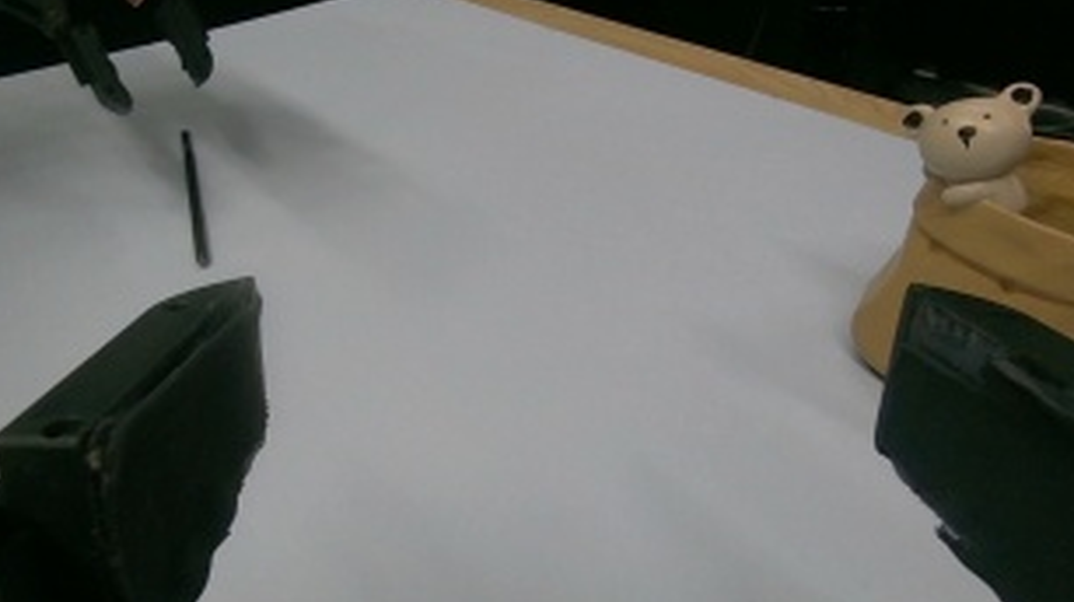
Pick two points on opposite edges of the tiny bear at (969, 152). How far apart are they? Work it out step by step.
Real size ≈ 3.0 cm
Endpoints: (967, 205), (973, 100)
Apparent size = √((973 − 967)² + (205 − 100)²) = 105 px
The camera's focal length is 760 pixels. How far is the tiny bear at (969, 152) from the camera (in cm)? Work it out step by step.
Depth = focal length × real size ÷ apparent size = 760 × 3.0 ÷ 105 = 21.7 cm
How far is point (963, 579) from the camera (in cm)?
20.9
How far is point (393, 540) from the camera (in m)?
0.226
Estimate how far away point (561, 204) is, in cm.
37.9
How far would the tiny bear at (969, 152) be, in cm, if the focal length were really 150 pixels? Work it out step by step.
Depth = focal length × real size ÷ apparent size = 150 × 3.0 ÷ 105 = 4.3 cm
